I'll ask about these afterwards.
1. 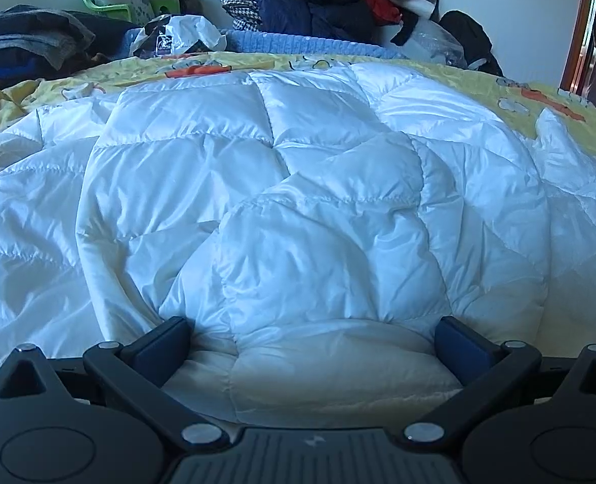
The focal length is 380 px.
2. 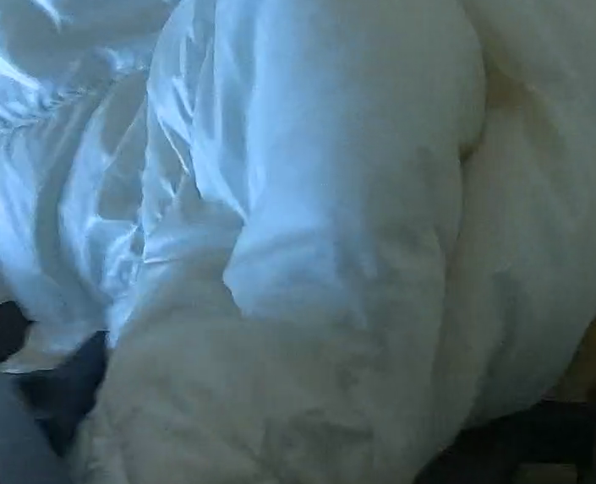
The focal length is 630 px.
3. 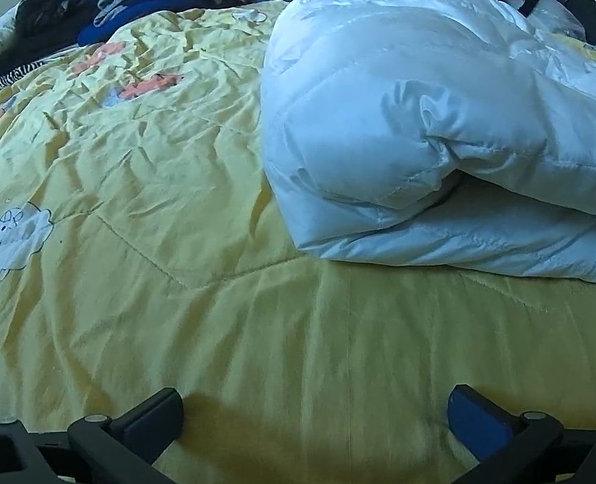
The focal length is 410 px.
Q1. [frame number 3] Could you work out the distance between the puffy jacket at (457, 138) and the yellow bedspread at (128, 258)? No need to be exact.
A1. 161 mm.

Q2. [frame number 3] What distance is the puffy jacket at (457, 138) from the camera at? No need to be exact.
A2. 126 mm.

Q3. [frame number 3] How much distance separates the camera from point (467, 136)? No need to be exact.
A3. 124 mm.

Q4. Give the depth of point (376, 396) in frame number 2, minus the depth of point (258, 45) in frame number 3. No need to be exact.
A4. -398 mm.

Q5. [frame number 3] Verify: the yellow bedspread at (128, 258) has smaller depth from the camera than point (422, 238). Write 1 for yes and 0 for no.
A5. 0

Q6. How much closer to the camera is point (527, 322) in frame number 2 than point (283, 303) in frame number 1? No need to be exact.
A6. 52 mm.

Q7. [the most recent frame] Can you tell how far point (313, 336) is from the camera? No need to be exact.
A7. 162 mm.

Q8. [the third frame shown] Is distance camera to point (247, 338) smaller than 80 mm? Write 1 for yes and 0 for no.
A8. 0

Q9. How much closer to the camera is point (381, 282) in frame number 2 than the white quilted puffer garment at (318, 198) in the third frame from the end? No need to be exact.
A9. 78 mm.

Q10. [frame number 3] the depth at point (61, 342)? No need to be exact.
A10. 160 mm.

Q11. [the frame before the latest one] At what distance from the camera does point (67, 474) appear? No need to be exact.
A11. 66 mm.

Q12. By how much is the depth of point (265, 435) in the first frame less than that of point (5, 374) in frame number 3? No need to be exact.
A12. 87 mm.

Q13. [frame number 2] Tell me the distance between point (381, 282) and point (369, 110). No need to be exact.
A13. 21 mm.

